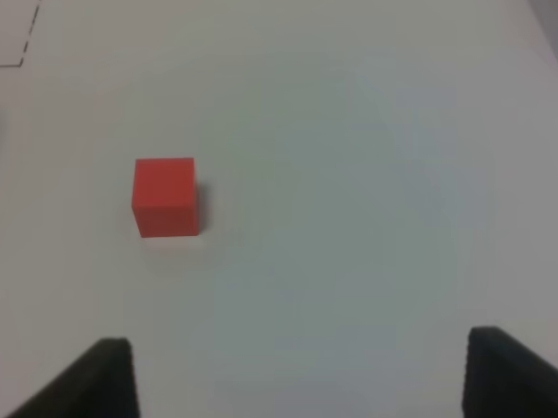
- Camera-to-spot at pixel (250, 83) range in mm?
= 504
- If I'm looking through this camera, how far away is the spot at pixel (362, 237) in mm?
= 407
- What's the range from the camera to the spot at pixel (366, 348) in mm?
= 357
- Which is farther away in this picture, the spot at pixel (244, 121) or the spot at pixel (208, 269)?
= spot at pixel (244, 121)
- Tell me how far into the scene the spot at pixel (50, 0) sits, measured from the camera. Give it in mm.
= 574
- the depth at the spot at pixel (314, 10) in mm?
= 569
